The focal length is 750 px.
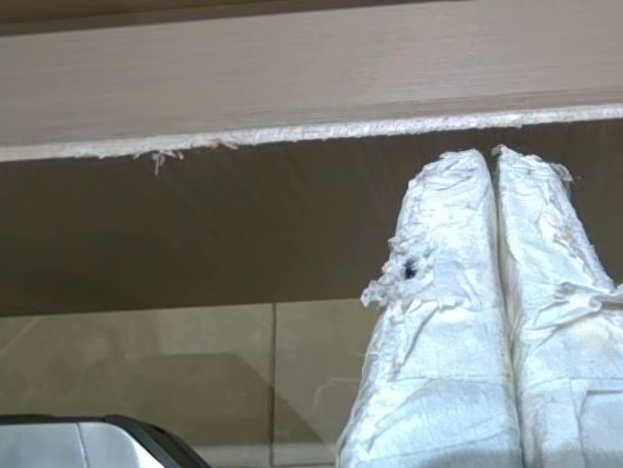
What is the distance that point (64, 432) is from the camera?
474 mm

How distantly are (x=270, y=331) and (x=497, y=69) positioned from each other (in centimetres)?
32.7

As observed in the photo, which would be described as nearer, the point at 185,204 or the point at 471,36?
the point at 185,204

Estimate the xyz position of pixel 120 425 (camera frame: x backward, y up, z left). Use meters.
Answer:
(-0.473, -0.115, 0.113)

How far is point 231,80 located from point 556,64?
0.674ft

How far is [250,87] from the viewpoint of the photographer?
19.03 inches

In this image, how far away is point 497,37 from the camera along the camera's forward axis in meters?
0.46

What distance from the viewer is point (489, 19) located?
1.514 ft

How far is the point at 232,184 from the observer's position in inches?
11.35

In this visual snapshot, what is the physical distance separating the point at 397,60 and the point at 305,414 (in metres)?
0.33

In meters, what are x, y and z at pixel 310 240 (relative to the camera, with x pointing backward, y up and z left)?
(-0.347, -0.003, 0.000)

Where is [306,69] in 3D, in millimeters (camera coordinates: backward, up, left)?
(-479, 105, 2)

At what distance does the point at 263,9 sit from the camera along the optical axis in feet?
1.63

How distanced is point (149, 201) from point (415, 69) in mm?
221

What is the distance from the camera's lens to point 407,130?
0.24 metres

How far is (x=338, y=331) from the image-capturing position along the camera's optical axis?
2.158ft

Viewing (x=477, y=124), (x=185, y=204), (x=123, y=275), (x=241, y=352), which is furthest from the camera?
(x=241, y=352)

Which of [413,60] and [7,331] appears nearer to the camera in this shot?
[413,60]

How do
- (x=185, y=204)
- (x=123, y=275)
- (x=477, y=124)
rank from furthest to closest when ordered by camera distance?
(x=123, y=275), (x=185, y=204), (x=477, y=124)

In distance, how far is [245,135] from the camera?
10.25 inches

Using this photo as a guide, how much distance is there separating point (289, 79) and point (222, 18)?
0.217 ft

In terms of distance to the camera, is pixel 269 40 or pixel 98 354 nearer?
pixel 269 40

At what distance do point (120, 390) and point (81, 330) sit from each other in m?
0.07
